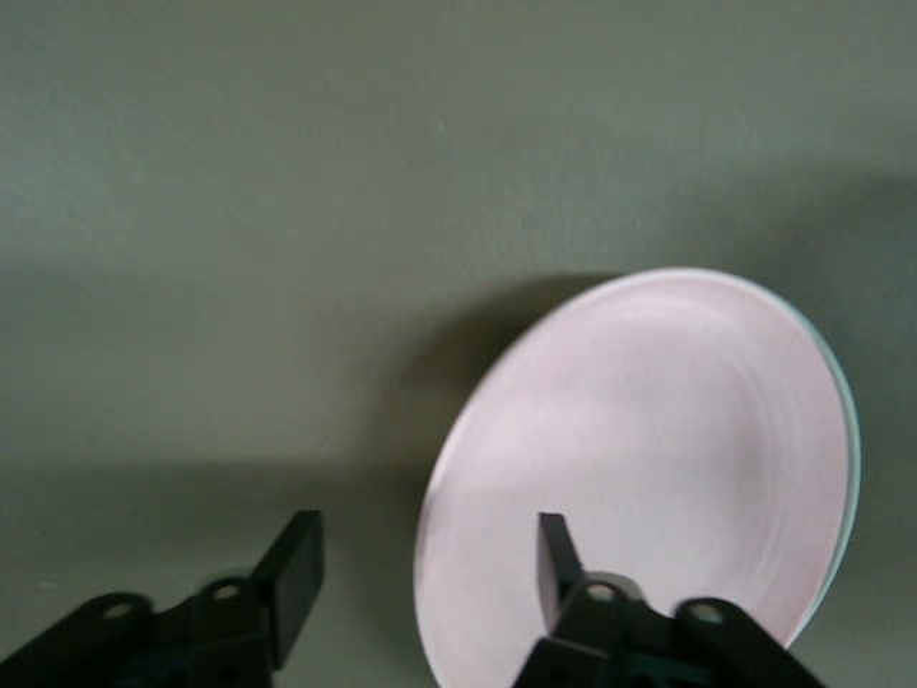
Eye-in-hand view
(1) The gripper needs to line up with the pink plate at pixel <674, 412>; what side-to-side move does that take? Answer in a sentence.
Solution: Compared with the fingertips, the pink plate at pixel <674, 412> sits off to the side by 9.8 centimetres to the right.
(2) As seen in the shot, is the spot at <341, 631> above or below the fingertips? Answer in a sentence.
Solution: The spot at <341, 631> appears below the fingertips in the shot.
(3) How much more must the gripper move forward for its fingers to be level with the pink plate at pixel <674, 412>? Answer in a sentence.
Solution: The forward offset of the pink plate at pixel <674, 412> from the gripper's fingertips along the gripper's axis is 7.0 centimetres.
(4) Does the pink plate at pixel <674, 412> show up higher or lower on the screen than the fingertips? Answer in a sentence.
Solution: In the frame, the pink plate at pixel <674, 412> appears higher than the fingertips.
